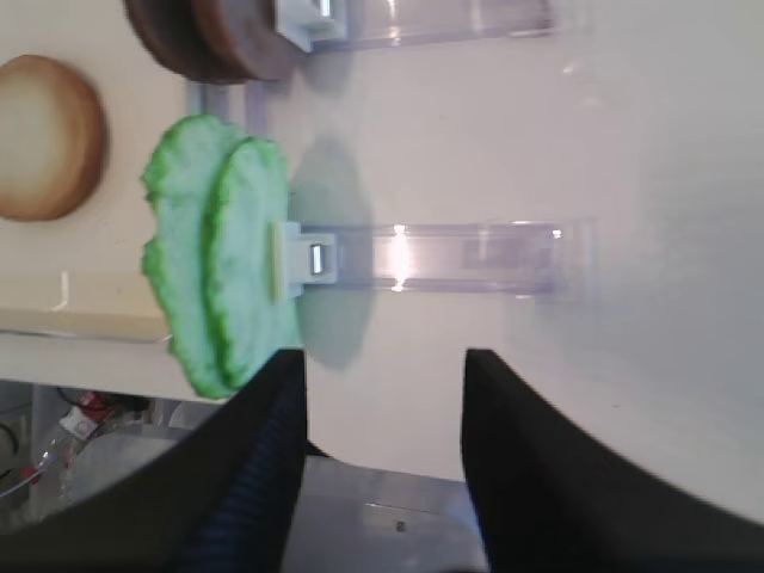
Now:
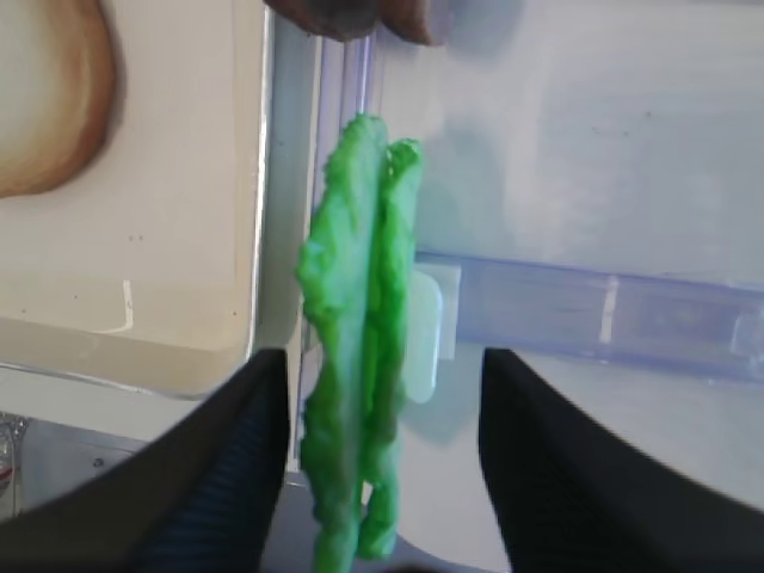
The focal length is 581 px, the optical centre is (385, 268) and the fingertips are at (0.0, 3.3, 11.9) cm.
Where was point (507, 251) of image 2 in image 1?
[369, 220]
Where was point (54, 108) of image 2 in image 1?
[64, 156]
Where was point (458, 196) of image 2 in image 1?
[329, 185]
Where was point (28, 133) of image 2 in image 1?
[47, 175]
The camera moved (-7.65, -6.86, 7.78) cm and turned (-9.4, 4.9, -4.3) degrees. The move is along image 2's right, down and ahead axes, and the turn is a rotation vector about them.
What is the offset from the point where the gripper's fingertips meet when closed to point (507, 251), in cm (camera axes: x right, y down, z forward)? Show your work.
Same point in image 1: (369, 220)
Lens distortion: small
Without the rotation = (369, 220) rotated by (9.4, -4.9, 4.3) degrees = (325, 118)
Shift in x = 325 - 507 = -182 px
Pixels from centre = 325 - 385 = -60 px
Depth = (focal length * move right - pixels from centre * move ahead) / shift = (581 * (-7.65) - (-60) * 7.78) / (-182) = (-4444.65 - (-466.8)) / (-182) = -3977.85 / (-182) = 21.9 cm
Right of the camera = (x - centre x) * depth / focal length = (507 - 385) * 21.9 / 581 = 4.6 cm
Down from the camera = (y - centre y) * depth / focal length = (251 - 268) * 21.9 / 581 = -0.6 cm
Offset = (right, down, depth) - fingertips = (4.6, -0.6, 21.9) - (0.0, 3.3, 11.9) = (4.6, -3.9, 10.0) cm
If I closed now, would that point be between the fingertips? no
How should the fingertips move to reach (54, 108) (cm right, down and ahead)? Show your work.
Same point in image 1: (64, 156)
Lens distortion: small
Without the rotation = (64, 156) rotated by (9.4, -4.9, 4.3) degrees = (-9, 15)
Shift in y = 15 - 108 = -93 px
Pixels from centre = 15 - 268 = -253 px
Depth = (focal length * move down - pixels from centre * move ahead) / shift = (581 * (-6.86) - (-253) * 7.78) / (-93) = (-3985.66 - (-1968.34)) / (-93) = -2017.32 / (-93) = 21.7 cm
Right of the camera ≈ -12.2 cm
Down from the camera ≈ -5.9 cm
Offset = (right, down, depth) - fingertips = (-12.2, -5.9, 21.7) - (0.0, 3.3, 11.9) = (-12.2, -9.2, 9.8) cm
If I closed now, would that point be between the fingertips? no
